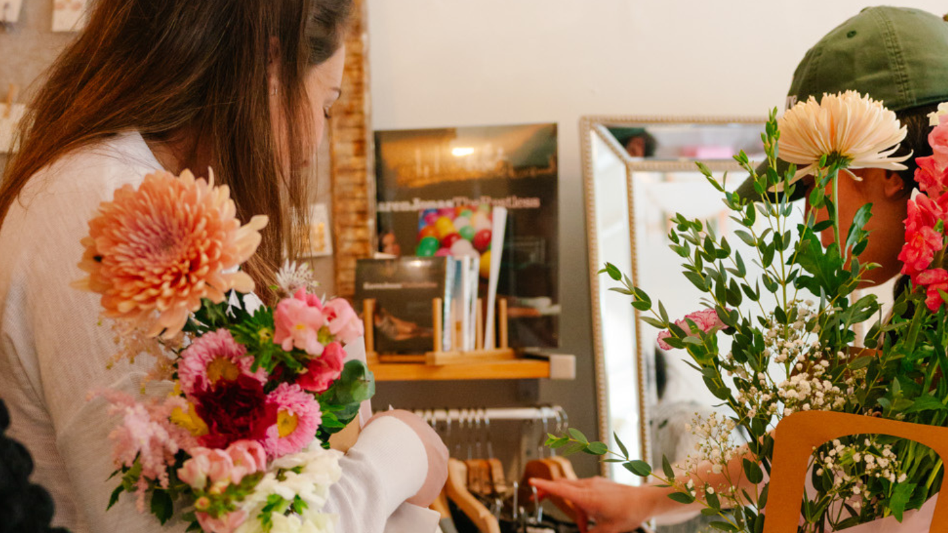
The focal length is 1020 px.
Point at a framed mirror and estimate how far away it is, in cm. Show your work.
Location: (639, 249)
Edge pixels: (631, 481), (663, 118)
Apparent size = sqrt((663 - 631)**2 + (481 - 118)**2) = 364 px
Actual size ~ 77.6 cm
Depth = focal length * actual size / apparent size = 1020 * 77.6 / 364 = 217.5 cm
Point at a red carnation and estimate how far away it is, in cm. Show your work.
Location: (235, 412)
Edge pixels: (199, 437), (265, 400)
Apparent size = sqrt((265 - 199)**2 + (437 - 400)**2) = 76 px
Actual size ~ 5.3 cm
Depth = focal length * actual size / apparent size = 1020 * 5.3 / 76 = 71.1 cm
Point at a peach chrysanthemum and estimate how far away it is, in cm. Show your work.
Location: (167, 250)
Edge pixels: (76, 286), (264, 216)
Apparent size = sqrt((264 - 76)**2 + (286 - 216)**2) = 201 px
Actual size ~ 13.3 cm
Depth = focal length * actual size / apparent size = 1020 * 13.3 / 201 = 67.5 cm
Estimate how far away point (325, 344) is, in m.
0.708
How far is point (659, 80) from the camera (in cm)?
236.0
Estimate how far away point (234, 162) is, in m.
1.014
